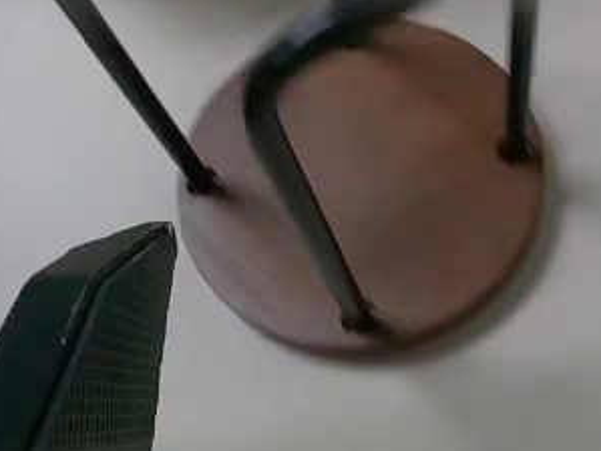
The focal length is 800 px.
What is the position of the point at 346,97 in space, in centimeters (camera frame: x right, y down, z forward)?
(1.4, -3.9, 24.0)

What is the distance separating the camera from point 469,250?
21.2cm

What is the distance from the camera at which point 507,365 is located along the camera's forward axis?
203 millimetres

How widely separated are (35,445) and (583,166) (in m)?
0.187

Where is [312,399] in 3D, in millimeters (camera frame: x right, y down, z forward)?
(3, 45, 210)

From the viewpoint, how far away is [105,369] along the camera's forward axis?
0.247ft

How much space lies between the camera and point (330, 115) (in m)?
0.239

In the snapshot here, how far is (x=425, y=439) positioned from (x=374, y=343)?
27 millimetres

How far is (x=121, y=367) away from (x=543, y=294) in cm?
15.1

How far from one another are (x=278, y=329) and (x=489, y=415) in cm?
5.9

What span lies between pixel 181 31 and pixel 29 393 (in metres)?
0.219

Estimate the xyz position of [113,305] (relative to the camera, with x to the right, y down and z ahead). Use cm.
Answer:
(-1.8, 0.8, 7.9)

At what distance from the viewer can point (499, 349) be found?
20.5 centimetres

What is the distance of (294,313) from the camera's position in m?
0.217

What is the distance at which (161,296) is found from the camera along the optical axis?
3.82 inches

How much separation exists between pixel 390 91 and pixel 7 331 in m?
0.180

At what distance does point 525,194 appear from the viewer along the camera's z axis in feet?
0.699

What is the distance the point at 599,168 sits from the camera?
0.707 ft
